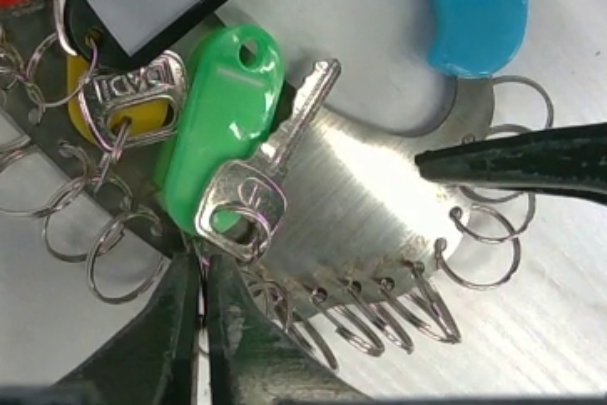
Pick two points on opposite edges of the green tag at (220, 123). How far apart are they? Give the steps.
Actual size ≈ 4.7 cm
Opposite edges: (188, 232), (250, 25)
Size in the image = √((250 − 188)² + (232 − 25)²) = 216 px
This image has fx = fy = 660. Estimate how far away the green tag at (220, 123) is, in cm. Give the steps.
Distance from the camera = focal length × actual size / size in the image = 660 × 4.7 / 216 = 14.4 cm
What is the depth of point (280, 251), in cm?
16.3
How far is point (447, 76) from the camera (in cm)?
16.8
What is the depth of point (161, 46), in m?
0.134
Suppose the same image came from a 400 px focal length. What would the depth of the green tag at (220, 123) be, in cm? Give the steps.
Distance from the camera = focal length × actual size / size in the image = 400 × 4.7 / 216 = 8.7 cm
